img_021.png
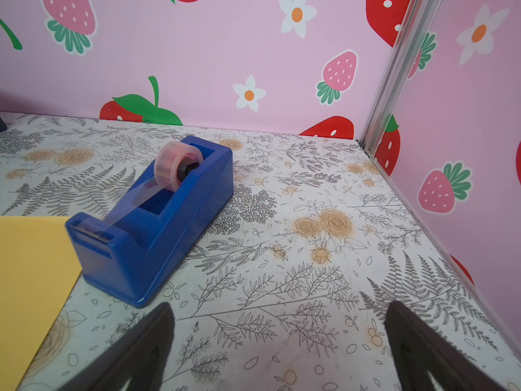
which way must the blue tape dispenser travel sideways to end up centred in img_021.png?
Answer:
right
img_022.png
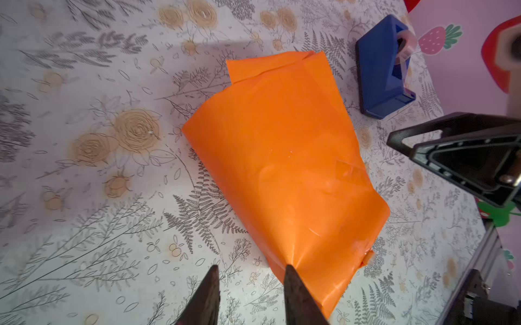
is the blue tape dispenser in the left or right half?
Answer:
right
